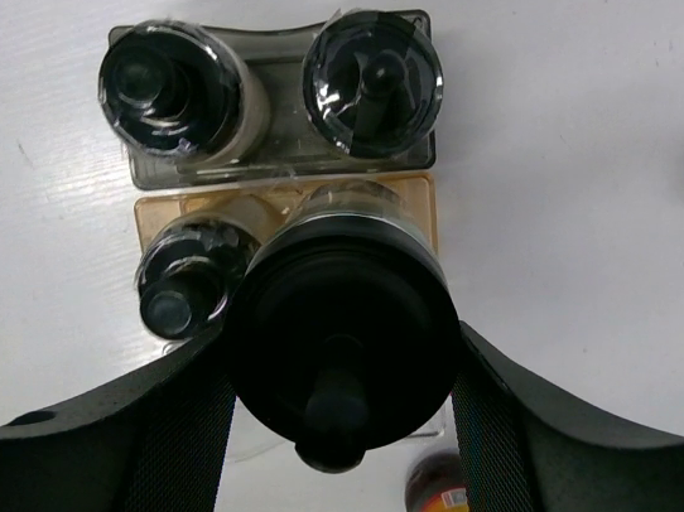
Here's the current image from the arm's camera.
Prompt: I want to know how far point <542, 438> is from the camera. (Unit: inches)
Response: I'd estimate 3 in.

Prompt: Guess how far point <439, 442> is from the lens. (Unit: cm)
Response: I'd say 37 cm.

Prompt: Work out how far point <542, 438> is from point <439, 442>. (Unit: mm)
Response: Approximately 321 mm.

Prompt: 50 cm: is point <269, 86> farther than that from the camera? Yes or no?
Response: No

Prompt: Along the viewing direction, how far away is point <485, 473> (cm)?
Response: Approximately 10 cm.

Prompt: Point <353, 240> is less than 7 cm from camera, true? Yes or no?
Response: No

